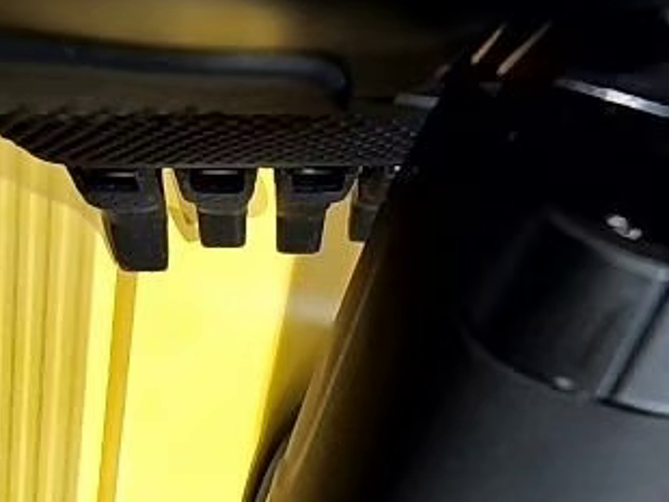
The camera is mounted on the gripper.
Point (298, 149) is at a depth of four inches.
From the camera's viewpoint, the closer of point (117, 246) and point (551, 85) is point (551, 85).
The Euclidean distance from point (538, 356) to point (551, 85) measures one inch.
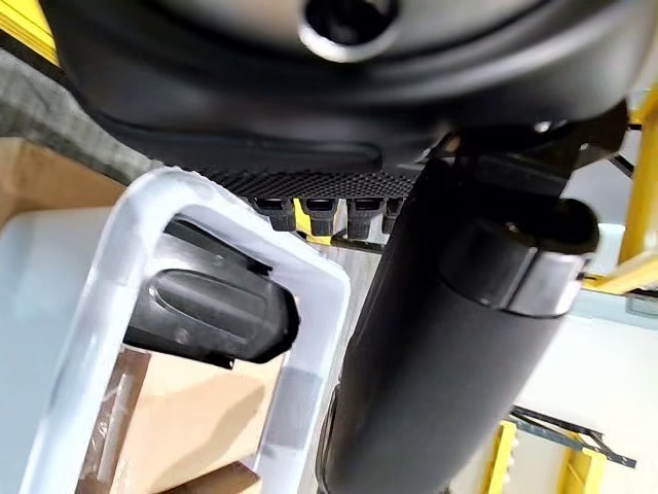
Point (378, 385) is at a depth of four inches.
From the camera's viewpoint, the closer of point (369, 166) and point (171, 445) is point (369, 166).
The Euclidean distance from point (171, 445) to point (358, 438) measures sixteen inches.
